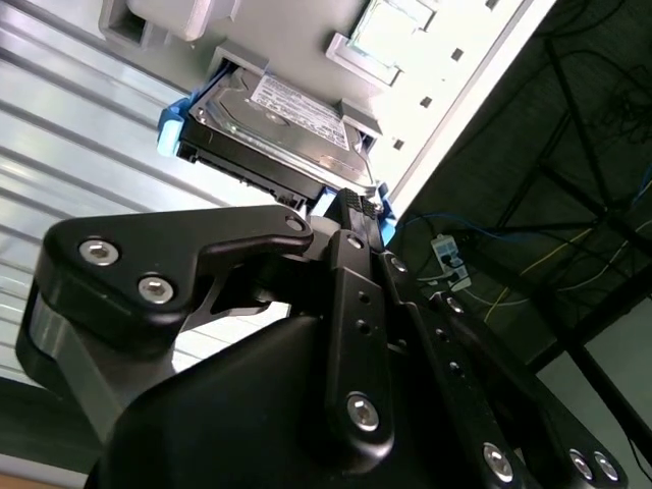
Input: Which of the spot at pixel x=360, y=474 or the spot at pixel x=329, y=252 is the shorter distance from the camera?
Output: the spot at pixel x=360, y=474
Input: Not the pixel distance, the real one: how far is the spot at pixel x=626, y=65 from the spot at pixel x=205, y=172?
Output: approximately 1.256 m
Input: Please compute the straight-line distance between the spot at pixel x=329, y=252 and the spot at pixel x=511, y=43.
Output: approximately 0.276 m
